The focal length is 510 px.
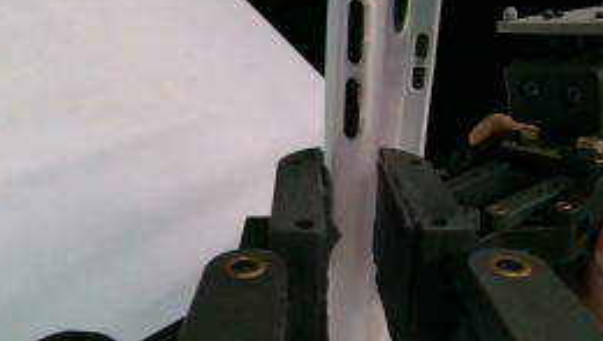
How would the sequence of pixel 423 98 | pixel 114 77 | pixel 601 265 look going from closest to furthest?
pixel 423 98, pixel 601 265, pixel 114 77

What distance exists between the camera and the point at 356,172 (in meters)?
0.106

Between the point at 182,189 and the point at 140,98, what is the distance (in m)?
0.084

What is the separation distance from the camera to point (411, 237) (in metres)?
0.081

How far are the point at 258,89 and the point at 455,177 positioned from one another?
0.980 ft

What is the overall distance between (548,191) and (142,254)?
8.22 inches

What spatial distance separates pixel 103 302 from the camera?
249 mm

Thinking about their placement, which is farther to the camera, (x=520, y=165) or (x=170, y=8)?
(x=170, y=8)

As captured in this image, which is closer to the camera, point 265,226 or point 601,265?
point 265,226

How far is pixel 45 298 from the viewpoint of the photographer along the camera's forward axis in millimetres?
234

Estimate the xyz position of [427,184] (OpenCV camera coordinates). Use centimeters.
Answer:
(2.4, 0.3, 9.6)

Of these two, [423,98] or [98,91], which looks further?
[98,91]

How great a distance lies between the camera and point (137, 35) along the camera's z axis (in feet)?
1.401

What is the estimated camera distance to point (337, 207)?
0.109 m

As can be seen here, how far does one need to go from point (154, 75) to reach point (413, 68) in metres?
0.295

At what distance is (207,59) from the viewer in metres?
0.465

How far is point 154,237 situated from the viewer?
0.294 m

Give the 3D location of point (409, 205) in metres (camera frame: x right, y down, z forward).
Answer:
(0.019, 0.006, 0.088)

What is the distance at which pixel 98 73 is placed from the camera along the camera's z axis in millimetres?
366

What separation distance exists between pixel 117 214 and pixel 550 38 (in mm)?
239

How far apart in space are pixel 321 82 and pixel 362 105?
48.7 centimetres

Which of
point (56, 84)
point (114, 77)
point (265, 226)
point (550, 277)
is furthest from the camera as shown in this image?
point (114, 77)

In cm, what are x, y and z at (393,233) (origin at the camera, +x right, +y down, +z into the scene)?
(1.7, 1.2, 9.2)
